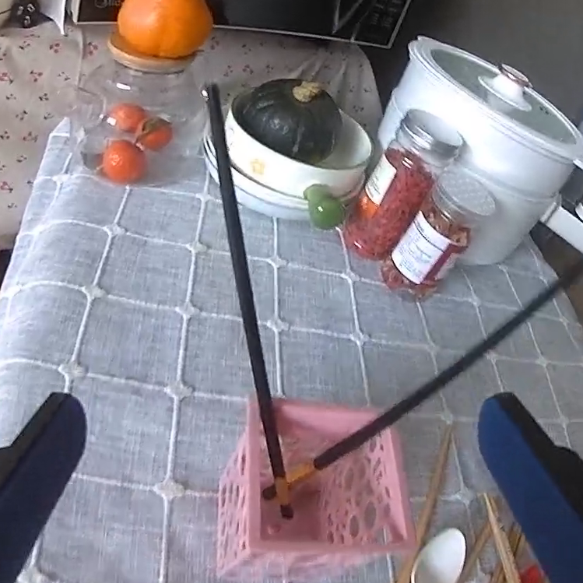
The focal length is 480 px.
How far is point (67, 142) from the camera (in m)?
0.455
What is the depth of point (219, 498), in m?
0.261
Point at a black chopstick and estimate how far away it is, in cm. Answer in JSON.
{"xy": [268, 426], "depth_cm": 21.6}
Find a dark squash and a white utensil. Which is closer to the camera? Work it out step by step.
Dark squash: pixel (290, 117), depth: about 42.9 cm
White utensil: pixel (437, 570), depth: about 25.6 cm
Comparison: 25.6 < 42.9
Closer: white utensil
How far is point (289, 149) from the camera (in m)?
0.434
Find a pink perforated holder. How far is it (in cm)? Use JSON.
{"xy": [355, 517], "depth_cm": 22.7}
